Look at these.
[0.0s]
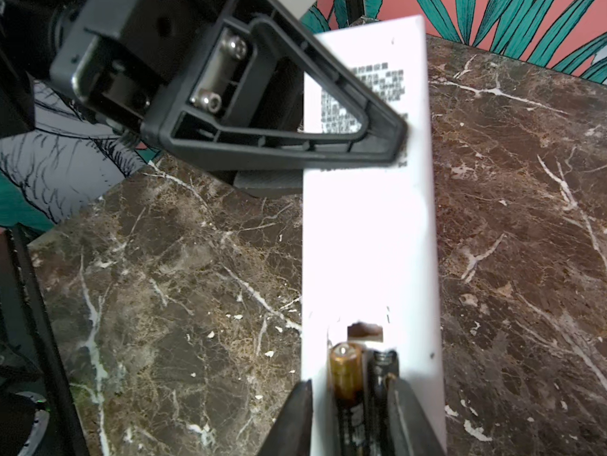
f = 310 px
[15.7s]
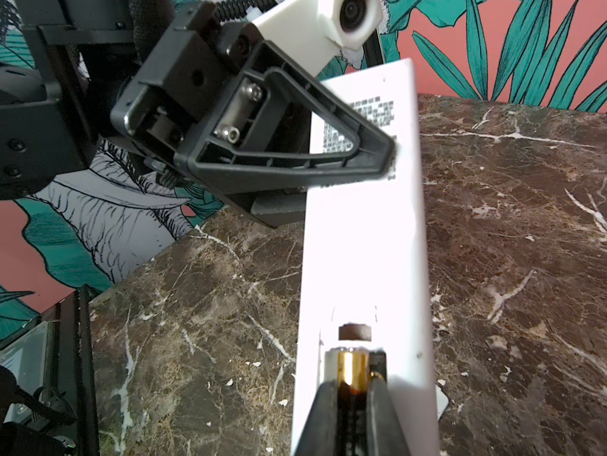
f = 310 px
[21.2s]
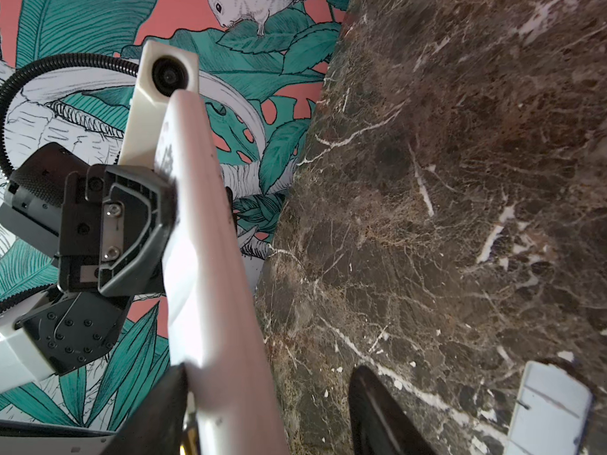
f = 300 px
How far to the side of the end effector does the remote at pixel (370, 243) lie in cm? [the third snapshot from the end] It comes to 0.9 cm right.
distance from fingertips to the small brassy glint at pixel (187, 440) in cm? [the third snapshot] My estimate: 2.6 cm.
